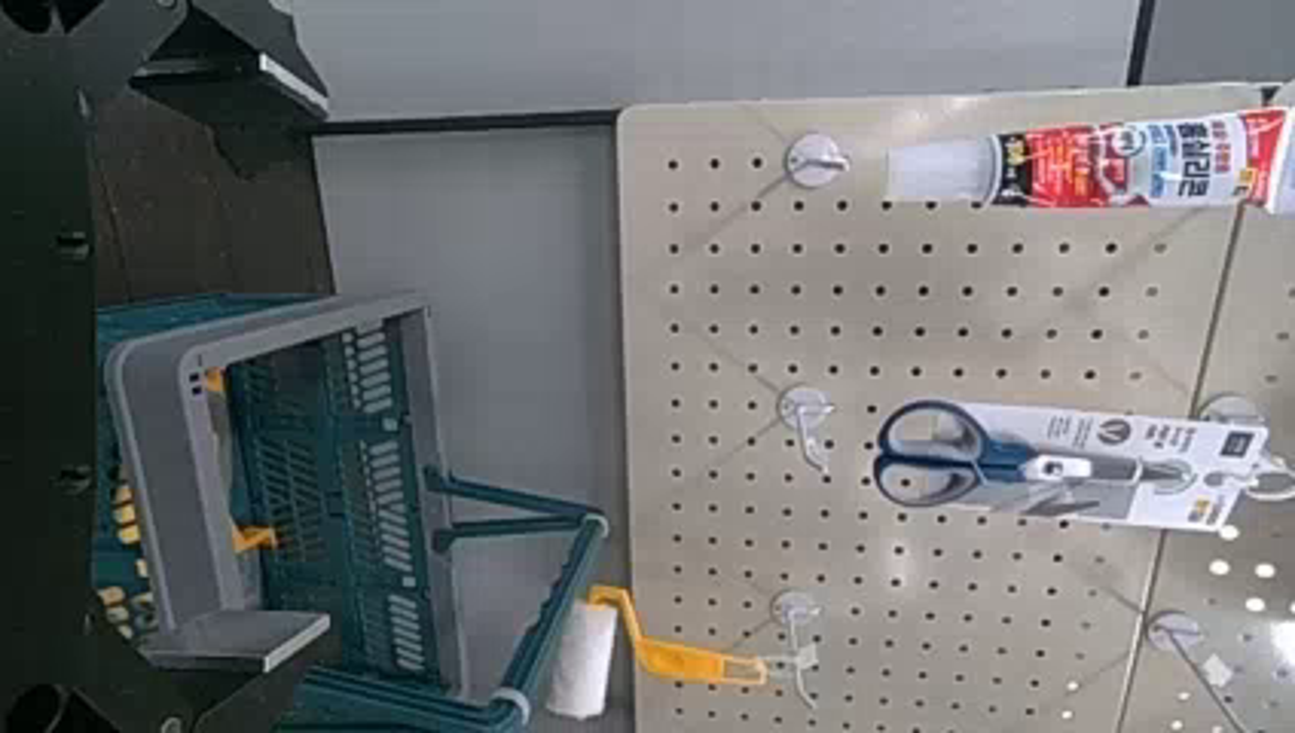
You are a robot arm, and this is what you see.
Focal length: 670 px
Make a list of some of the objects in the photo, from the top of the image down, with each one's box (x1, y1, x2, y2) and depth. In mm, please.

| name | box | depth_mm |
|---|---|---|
| beige pegboard | [620, 86, 1258, 733] | 475 |
| metal pegboard hook | [785, 134, 849, 189] | 441 |
| green plastic basket | [95, 296, 608, 733] | 452 |
| metal pegboard hook | [779, 385, 834, 473] | 487 |
| blue scissors | [874, 400, 1182, 507] | 399 |
| yellow paint roller | [547, 586, 770, 721] | 478 |
| metal pegboard hook | [764, 589, 822, 709] | 535 |
| metal pegboard hook | [1145, 611, 1249, 733] | 497 |

